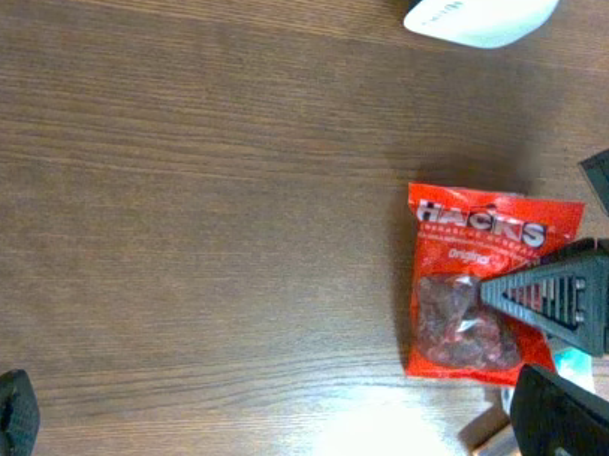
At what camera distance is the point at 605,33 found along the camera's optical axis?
0.416 metres

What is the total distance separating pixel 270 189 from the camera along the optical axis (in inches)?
13.76

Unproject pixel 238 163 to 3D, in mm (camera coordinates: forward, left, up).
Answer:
(341, 47, 46)

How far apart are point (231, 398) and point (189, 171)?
0.170 meters

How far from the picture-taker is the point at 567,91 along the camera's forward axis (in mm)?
413

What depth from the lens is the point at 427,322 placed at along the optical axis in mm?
377

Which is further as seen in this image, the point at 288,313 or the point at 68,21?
the point at 288,313

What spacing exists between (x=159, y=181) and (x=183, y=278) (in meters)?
0.070

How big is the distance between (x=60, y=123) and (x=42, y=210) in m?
0.058

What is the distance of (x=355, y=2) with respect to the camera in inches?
13.83

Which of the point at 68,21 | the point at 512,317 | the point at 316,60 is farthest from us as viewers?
the point at 512,317

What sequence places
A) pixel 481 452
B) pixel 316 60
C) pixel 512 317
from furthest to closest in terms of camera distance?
pixel 481 452
pixel 512 317
pixel 316 60

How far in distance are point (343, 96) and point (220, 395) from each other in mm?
238

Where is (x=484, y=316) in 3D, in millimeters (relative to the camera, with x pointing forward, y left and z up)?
(374, -135, -66)

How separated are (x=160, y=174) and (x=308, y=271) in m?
0.128

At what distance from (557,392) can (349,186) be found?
0.289 meters

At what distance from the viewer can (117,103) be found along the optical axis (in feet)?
1.030

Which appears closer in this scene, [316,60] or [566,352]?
[316,60]

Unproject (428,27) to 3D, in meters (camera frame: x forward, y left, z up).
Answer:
(0.358, -0.090, 0.147)

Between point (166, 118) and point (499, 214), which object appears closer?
point (166, 118)

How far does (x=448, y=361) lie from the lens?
38.0 cm

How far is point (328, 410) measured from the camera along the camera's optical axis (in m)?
0.383

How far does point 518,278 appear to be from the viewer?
34.6 cm
